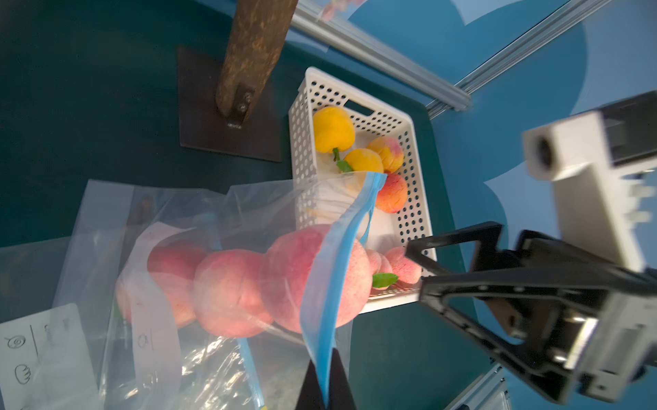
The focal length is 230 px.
Which of the two, point (61, 310) or point (573, 173), is further from the camera?
Point (61, 310)
What's the z-distance of point (127, 207) from the camera?
~243mm
What is the distance between the camera and point (162, 106)?
~289mm
Tell me whether point (456, 28) is closer to the camera than point (415, 273). Write 1 for yes and 0 for no.
0
please estimate depth for point (422, 230)
~434mm
